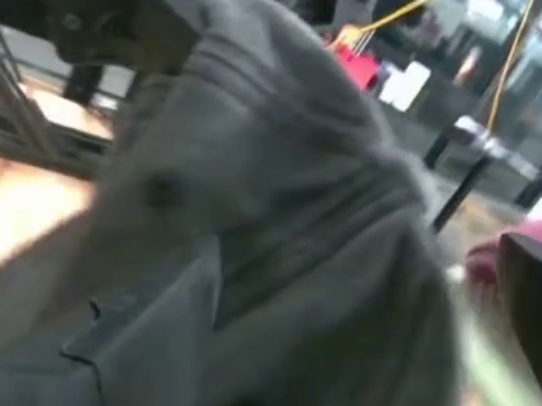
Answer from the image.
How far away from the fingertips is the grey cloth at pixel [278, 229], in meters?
0.024 meters
